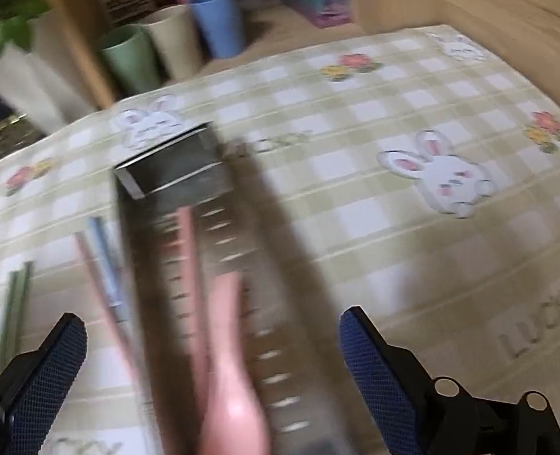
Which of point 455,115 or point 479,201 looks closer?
point 479,201

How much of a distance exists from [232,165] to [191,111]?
11.9cm

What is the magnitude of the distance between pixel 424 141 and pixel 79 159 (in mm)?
381

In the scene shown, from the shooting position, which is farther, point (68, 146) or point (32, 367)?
point (68, 146)

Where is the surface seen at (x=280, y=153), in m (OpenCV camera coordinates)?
(0.001, -0.067, 0.318)

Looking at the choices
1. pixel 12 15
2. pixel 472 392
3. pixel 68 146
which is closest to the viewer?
pixel 472 392

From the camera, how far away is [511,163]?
276mm

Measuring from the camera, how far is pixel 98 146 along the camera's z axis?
380 mm

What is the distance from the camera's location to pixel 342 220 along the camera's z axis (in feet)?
0.865

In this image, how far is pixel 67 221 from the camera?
0.308m

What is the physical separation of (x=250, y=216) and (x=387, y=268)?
11.1 centimetres

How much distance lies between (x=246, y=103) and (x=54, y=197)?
24.2cm

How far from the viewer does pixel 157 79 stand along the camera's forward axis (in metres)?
0.479

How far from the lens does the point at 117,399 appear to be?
198 mm

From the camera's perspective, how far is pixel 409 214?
0.259 m

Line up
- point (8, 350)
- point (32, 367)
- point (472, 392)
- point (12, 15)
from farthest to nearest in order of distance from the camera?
1. point (12, 15)
2. point (8, 350)
3. point (472, 392)
4. point (32, 367)

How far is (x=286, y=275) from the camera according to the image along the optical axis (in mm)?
241

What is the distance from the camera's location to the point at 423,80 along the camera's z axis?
0.368 metres

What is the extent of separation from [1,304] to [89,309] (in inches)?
4.51

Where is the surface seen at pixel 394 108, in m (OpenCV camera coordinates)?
(0.122, -0.120, 0.340)

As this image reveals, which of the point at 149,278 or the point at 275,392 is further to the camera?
the point at 149,278

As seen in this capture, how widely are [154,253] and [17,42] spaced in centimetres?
28.5

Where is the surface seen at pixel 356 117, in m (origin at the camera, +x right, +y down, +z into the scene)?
(0.079, -0.108, 0.338)
